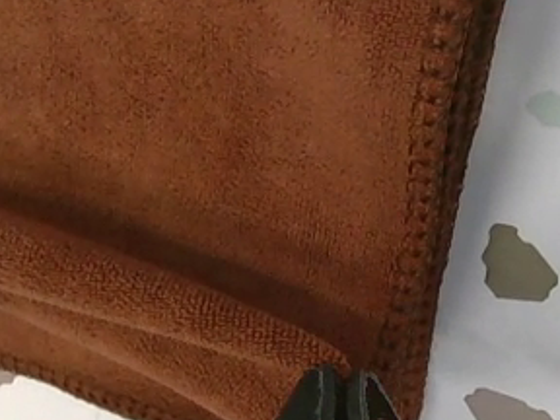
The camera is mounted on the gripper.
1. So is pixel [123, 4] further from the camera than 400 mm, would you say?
no
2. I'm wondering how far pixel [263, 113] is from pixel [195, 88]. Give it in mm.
roughly 17 mm
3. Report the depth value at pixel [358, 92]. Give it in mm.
roughly 158 mm
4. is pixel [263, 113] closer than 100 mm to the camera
no
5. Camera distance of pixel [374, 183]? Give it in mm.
roughly 164 mm
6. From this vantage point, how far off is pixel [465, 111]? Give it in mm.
roughly 152 mm
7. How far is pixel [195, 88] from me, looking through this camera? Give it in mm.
roughly 176 mm
